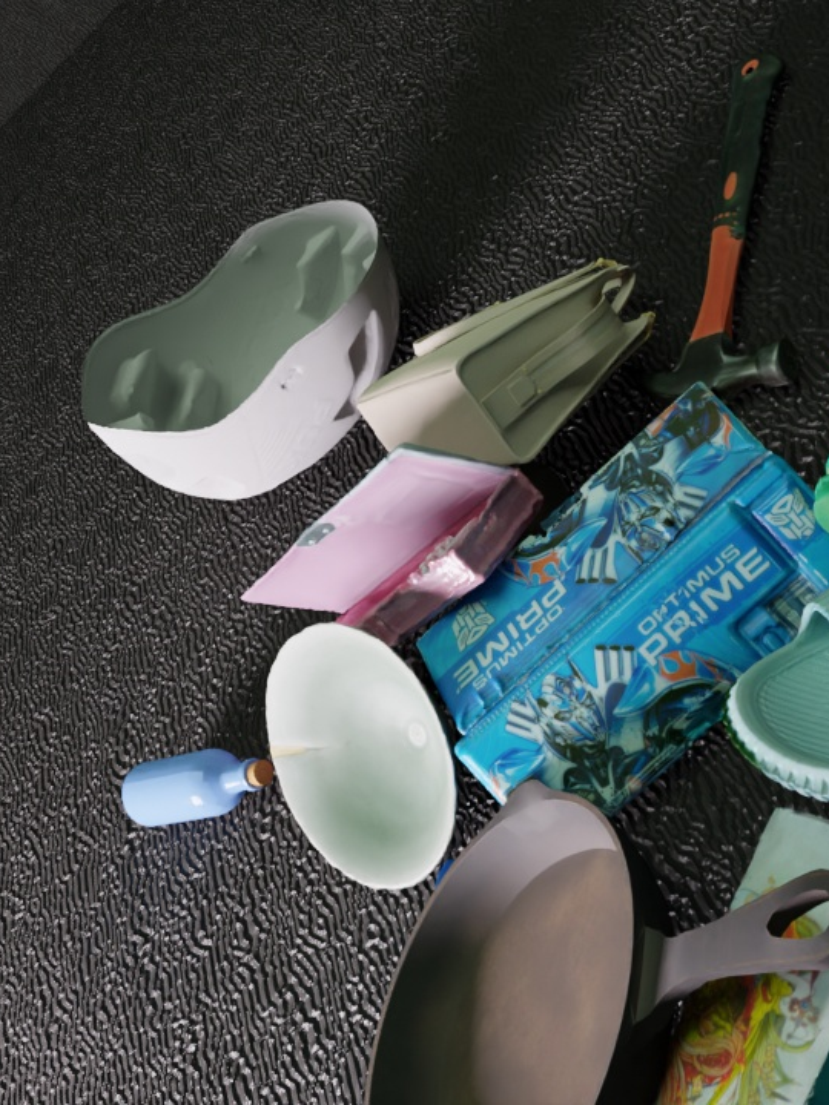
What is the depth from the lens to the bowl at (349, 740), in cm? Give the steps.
Edge pixels: (300, 631), (425, 879)
Actual size across the view ≈ 17.5 cm
Apparent size = √((425 - 300)² + (879 - 631)²) = 278 px
Focal length ≈ 1410 px
Distance from the camera = focal length · actual size / apparent size = 1410 · 17.5 / 278 = 88.8 cm
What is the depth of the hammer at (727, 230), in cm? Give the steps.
Edge pixels: (754, 58), (763, 386)
Actual size across the view ≈ 23.2 cm
Apparent size = √((763 - 754)² + (386 - 58)²) = 328 px
Distance from the camera = focal length · actual size / apparent size = 1410 · 23.2 / 328 = 99.7 cm
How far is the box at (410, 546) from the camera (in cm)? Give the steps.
Edge pixels: (243, 599), (540, 497)
Actual size across the view ≈ 20.4 cm
Apparent size = √((540 - 243)² + (599 - 497)²) = 314 px
Distance from the camera = focal length · actual size / apparent size = 1410 · 20.4 / 314 = 91.6 cm
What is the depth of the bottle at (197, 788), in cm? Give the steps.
Edge pixels: (121, 801), (274, 771)
Actual size across the view ≈ 11.2 cm
Apparent size = √((274 - 121)² + (801 - 771)²) = 156 px
Distance from the camera = focal length · actual size / apparent size = 1410 · 11.2 / 156 = 101.2 cm
